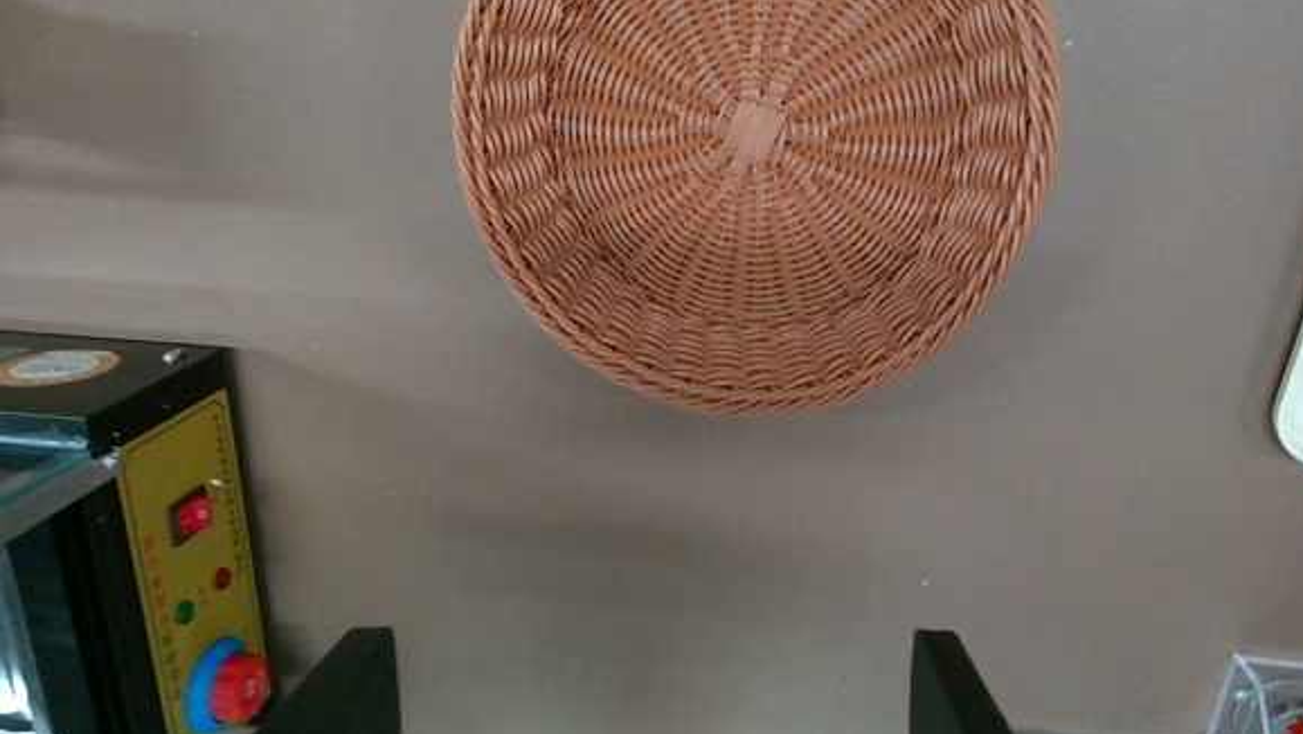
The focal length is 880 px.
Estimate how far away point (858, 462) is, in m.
0.535
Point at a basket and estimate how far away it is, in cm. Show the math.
Position in the image: (757, 75)
Endpoints: (455, 112), (1058, 112)
Apparent size = 1058 - 455 = 603 px
Real size ≈ 28.9 cm
Depth = focal length × real size / apparent size = 880 × 28.9 / 603 = 42.2 cm
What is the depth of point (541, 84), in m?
0.455
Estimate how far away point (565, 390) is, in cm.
53.4
